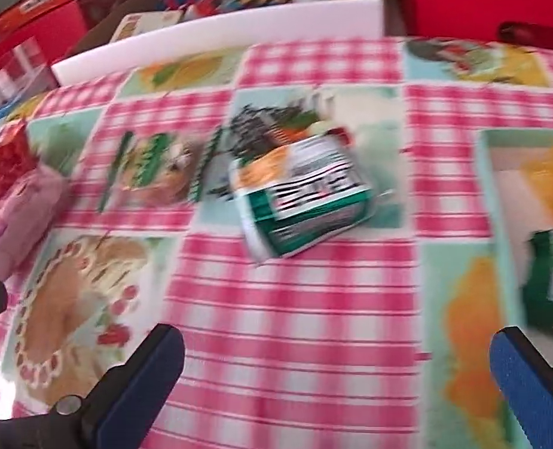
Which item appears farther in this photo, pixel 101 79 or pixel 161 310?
pixel 101 79

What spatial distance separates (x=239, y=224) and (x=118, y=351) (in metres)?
0.096

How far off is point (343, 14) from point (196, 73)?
14.2 cm

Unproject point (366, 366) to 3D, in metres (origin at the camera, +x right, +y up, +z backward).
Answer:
(0.037, -0.060, -0.144)

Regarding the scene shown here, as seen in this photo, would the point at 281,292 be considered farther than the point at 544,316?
Yes

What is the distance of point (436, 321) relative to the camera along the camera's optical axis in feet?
0.483

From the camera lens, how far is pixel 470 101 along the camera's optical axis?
0.704 ft

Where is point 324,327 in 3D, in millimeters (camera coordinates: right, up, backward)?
(21, -46, -159)

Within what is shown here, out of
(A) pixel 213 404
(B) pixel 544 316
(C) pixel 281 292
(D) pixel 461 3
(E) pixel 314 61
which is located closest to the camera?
(B) pixel 544 316

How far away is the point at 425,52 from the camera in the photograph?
24.9cm

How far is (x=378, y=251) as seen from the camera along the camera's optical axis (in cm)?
17.5

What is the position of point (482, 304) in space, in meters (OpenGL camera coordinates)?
(0.092, -0.037, -0.145)

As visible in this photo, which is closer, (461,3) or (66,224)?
(66,224)

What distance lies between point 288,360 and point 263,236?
0.057 metres

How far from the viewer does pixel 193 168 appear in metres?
0.220

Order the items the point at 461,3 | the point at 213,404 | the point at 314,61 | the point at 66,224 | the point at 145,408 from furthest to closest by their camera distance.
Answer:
the point at 461,3 > the point at 314,61 > the point at 66,224 > the point at 213,404 > the point at 145,408

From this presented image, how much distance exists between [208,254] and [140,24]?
42.6 cm

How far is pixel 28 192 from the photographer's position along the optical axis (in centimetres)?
21.7

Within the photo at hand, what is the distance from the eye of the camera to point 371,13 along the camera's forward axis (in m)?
0.285

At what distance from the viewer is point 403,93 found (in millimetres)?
231

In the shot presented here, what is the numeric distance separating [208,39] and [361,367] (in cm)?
32.4

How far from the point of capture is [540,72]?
21.5 cm
